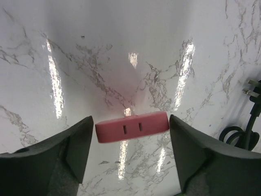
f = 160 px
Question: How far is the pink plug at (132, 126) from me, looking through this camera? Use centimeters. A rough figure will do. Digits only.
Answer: 13

